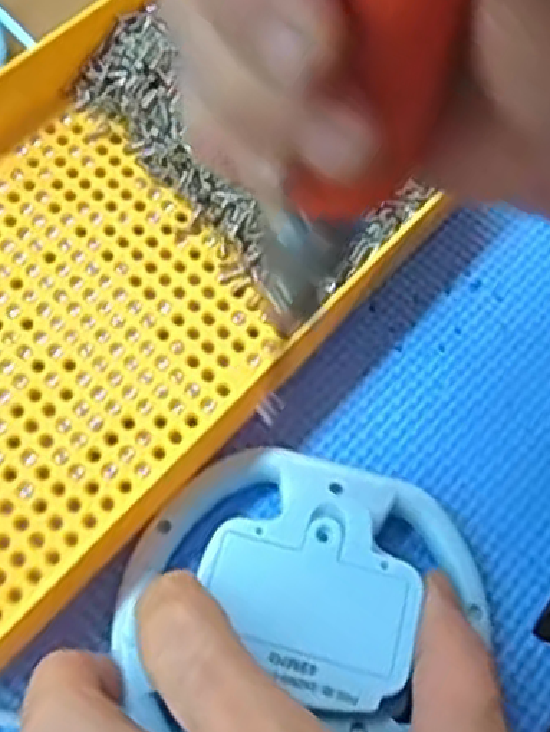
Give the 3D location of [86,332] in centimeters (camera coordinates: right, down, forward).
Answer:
(-6.2, -1.2, 31.5)

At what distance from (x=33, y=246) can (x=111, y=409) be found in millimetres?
68

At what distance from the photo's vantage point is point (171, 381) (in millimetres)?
309

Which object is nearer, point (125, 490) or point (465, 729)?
point (465, 729)

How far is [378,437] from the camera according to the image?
313mm

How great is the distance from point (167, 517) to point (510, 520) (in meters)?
0.107

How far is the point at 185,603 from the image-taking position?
0.778 feet

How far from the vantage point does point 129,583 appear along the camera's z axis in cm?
28.4

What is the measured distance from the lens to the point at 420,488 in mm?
299

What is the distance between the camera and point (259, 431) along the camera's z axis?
12.21 inches

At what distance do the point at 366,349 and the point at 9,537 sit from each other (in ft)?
0.418

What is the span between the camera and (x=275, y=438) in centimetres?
31.0

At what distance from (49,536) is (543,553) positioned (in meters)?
0.151

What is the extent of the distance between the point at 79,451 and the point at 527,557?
14.3 centimetres

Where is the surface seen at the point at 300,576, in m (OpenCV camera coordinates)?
(0.008, 0.056, 0.269)

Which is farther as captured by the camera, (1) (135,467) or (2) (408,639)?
(1) (135,467)

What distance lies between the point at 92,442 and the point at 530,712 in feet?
0.494

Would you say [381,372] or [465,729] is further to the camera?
[381,372]

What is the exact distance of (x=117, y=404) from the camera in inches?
12.04

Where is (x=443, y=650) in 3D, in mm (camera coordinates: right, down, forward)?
(44, 72, 255)

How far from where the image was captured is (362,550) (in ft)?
0.893

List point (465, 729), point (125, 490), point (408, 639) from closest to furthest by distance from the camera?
point (465, 729) → point (408, 639) → point (125, 490)

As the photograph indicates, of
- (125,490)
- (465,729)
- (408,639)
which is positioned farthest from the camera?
(125,490)
